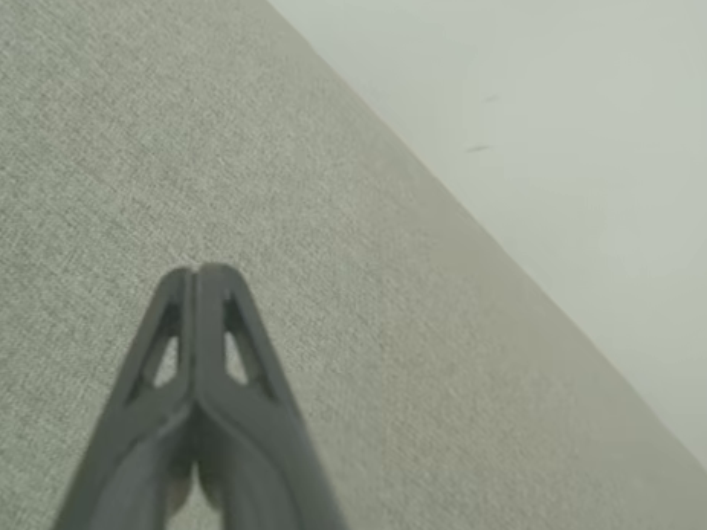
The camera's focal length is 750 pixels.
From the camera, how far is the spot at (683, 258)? Roughly 78.4 centimetres.
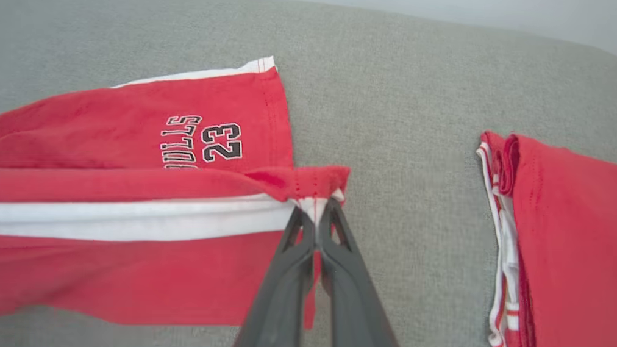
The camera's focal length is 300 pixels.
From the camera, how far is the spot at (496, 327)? Roughly 18.1 centimetres.
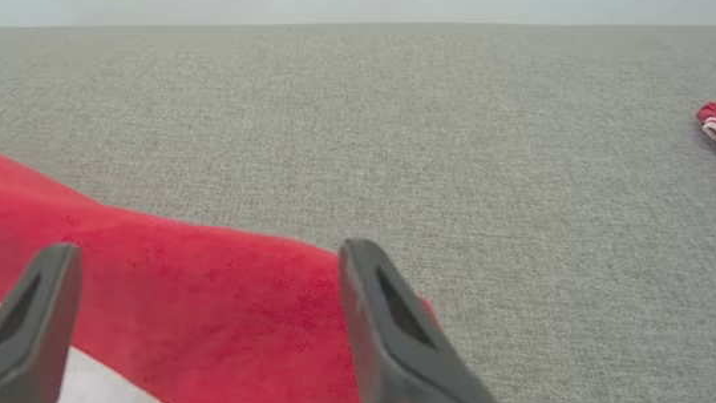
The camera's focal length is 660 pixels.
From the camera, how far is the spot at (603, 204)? Roughly 27.0 centimetres.
